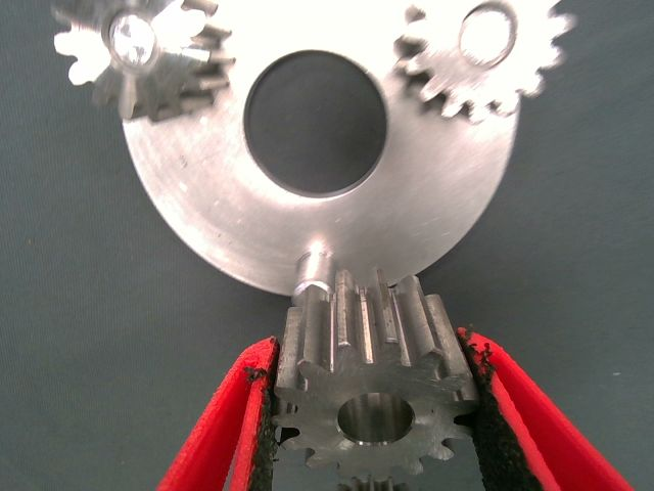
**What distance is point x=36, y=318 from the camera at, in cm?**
About 18.7 centimeters

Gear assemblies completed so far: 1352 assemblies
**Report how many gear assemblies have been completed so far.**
So far, 1352 assemblies have been completed.

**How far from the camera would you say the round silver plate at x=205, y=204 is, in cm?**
About 15.3 centimeters

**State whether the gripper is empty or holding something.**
Holding something

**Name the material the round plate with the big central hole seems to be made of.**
Shiny metal

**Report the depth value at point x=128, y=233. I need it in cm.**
About 16.6 centimeters

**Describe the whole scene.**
A gripper with red and black fingers holds a metal gear near a round silver plate with a large hole in its center. Two other gears sit on the plate at the upper left and upper right, and a bare peg stands near its lower edge. Everything rests on a dark, plain surface.

